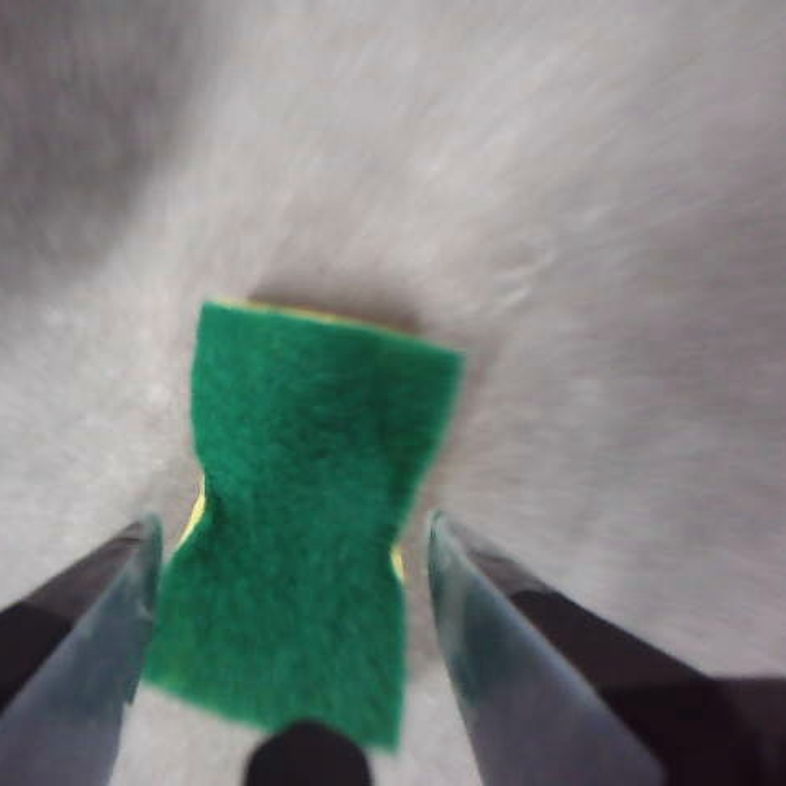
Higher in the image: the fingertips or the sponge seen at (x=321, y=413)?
the sponge seen at (x=321, y=413)

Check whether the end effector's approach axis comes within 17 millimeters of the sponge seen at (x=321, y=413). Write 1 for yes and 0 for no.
1

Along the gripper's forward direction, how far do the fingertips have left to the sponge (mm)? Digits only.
50

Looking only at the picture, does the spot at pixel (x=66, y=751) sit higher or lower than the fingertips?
lower

